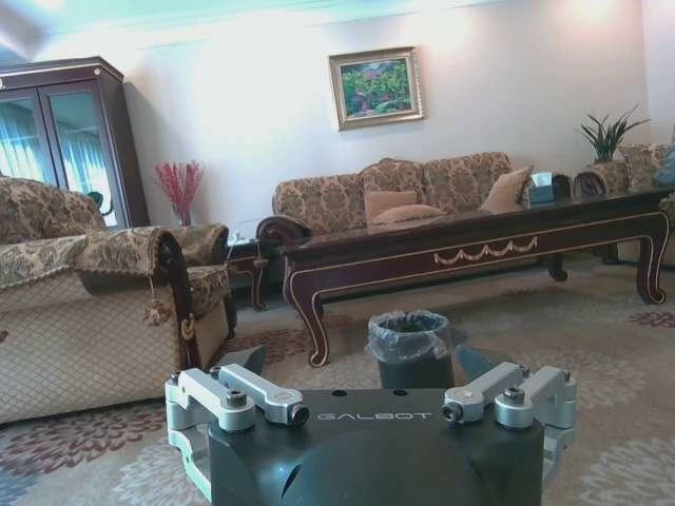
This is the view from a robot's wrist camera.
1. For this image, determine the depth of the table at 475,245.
I'd say 173cm.
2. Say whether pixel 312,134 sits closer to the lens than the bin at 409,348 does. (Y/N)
N
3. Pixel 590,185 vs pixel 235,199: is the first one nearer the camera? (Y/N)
Y
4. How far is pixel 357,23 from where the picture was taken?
Roughly 366cm.
